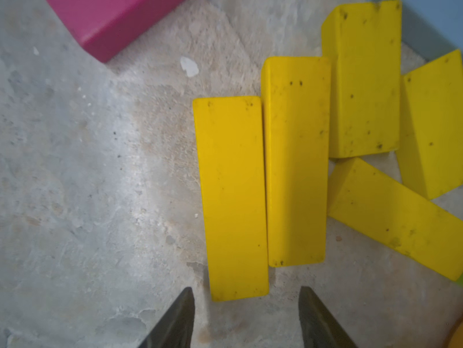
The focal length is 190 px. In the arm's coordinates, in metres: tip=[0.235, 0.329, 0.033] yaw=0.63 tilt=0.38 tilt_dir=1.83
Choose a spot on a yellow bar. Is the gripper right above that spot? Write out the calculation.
Yellow bar: at (228, 119)
Where the gripper would land: (246, 291)
Gap right in the image ≈ -0.009 m
Gap up in the image ≈ 0.077 m
Image right, in the arm's axes = (cos(yaw), sin(yaw)) = (cos(0.63), sin(0.63)) = (0.808, 0.589)
Image up, in the arm's axes = (-sin(yaw), cos(yaw)) = (-0.589, 0.808)
Move = gap right * image right + gap up * image up = -0.009 * (0.808, 0.589) + 0.077 * (-0.589, 0.808) = (-0.053, 0.057) m
Goal = tip + move = (0.235, 0.329) + (-0.053, 0.057) = (0.182, 0.386) m
Length of the move = sqrt((-0.053)^2 + 0.057^2) = 0.078 m
Lined up (within 0.02 m)? 0.078 >= 0.02, so no
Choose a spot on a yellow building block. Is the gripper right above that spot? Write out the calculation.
Yellow building block: at (361, 28)
Where the gripper would land: (246, 291)
Gap right in the image ≈ 0.051 m
Gap up in the image ≈ 0.115 m
Image right, in the arm's axes = (cos(yaw), sin(yaw)) = (cos(0.63), sin(0.63)) = (0.808, 0.589)
Image up, in the arm's axes = (-sin(yaw), cos(yaw)) = (-0.589, 0.808)
Move = gap right * image right + gap up * image up = 0.051 * (0.808, 0.589) + 0.115 * (-0.589, 0.808) = (-0.027, 0.123) m
Goal = tip + move = (0.235, 0.329) + (-0.027, 0.123) = (0.208, 0.452) m
Length of the move = sqrt((-0.027)^2 + 0.123^2) = 0.126 m
Lined up (within 0.02 m)? 0.126 >= 0.02, so no
